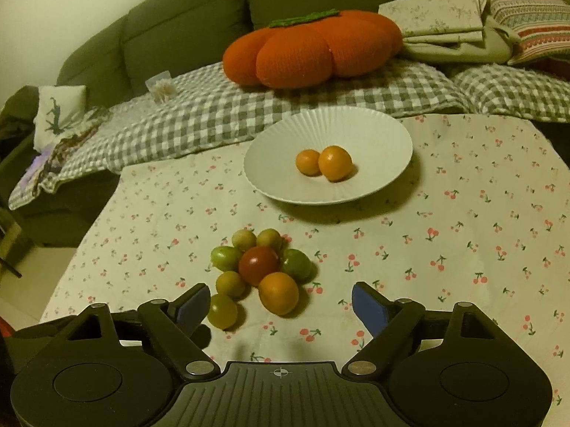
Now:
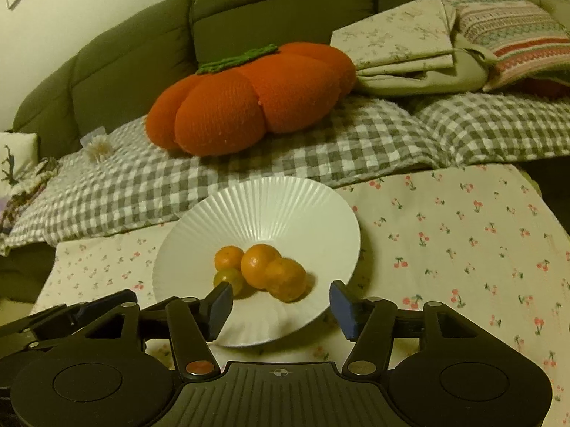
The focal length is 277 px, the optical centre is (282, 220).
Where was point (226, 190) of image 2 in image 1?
[300, 114]
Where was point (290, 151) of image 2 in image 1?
[351, 91]
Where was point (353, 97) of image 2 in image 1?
[399, 59]
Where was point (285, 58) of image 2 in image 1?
[347, 20]
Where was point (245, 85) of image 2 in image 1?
[318, 36]
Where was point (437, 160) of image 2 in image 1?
[467, 107]
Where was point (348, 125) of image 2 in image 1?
[397, 77]
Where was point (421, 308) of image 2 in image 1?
[458, 198]
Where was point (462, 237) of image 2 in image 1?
[487, 160]
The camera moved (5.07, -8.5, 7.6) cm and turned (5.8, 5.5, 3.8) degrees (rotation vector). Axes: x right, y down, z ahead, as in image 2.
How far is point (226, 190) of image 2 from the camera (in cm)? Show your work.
In image 1: (300, 114)
Lens distortion: too large to triangulate
Depth by eye ~ 34.5 cm
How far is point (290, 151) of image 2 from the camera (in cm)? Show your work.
In image 1: (351, 91)
Lens distortion: too large to triangulate
Depth by eye ~ 37.4 cm
